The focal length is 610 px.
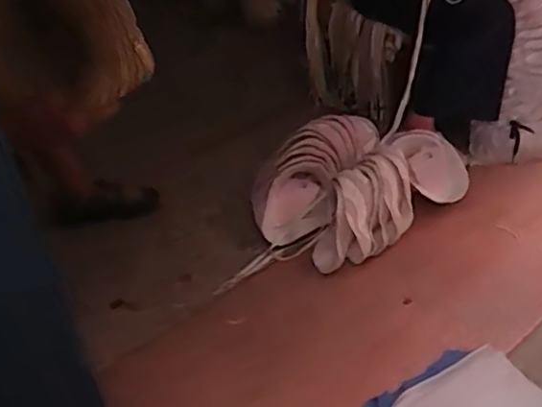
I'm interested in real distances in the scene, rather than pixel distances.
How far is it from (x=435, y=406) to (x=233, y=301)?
1.554 ft

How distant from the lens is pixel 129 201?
5.540 feet

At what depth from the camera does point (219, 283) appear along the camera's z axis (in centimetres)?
131.8

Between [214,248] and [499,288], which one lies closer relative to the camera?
[499,288]

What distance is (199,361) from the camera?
3.984 ft

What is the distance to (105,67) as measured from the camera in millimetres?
958

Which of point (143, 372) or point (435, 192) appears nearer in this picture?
point (143, 372)

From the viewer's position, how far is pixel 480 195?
1.503m

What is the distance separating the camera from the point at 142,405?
1.103 metres

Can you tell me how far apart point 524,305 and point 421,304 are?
201 millimetres

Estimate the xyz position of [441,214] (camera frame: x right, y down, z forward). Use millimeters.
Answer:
(405, 26, 1439)

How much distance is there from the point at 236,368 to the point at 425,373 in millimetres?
352

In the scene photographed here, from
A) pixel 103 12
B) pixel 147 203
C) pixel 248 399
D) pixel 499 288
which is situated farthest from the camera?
pixel 147 203

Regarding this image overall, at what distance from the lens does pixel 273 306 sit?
4.225 ft

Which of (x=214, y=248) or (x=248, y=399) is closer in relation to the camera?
(x=248, y=399)

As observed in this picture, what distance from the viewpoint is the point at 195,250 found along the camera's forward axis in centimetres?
171.8

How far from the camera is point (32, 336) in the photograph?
2.943 ft

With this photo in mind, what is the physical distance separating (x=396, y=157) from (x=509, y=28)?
44.2 centimetres

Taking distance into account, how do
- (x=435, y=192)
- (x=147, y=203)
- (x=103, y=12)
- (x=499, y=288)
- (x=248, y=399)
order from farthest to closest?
(x=147, y=203)
(x=435, y=192)
(x=499, y=288)
(x=248, y=399)
(x=103, y=12)

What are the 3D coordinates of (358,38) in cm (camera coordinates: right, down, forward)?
(24.9, -46.9, 174.0)

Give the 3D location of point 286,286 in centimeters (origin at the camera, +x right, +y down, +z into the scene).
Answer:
(3.3, 18.0, 132.9)

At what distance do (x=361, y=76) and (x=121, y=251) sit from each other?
853 mm

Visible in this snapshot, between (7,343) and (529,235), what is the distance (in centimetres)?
107.9
